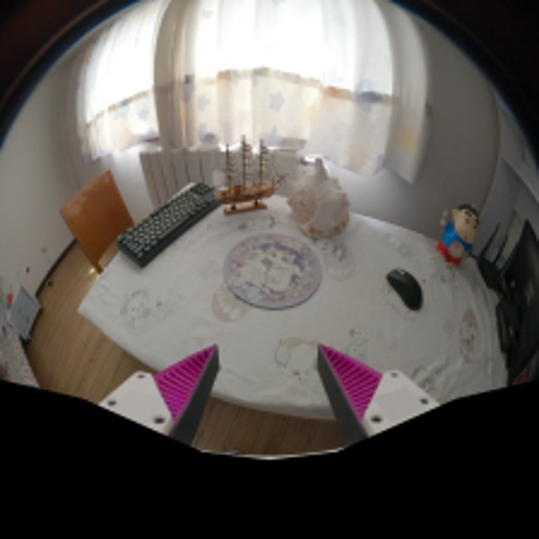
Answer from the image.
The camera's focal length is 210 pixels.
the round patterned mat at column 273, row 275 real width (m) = 0.22
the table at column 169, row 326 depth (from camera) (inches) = 15
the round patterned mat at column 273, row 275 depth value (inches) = 18
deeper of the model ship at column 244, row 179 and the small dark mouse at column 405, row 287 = model ship
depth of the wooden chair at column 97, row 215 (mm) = 725
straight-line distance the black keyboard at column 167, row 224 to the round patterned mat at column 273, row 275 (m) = 0.32
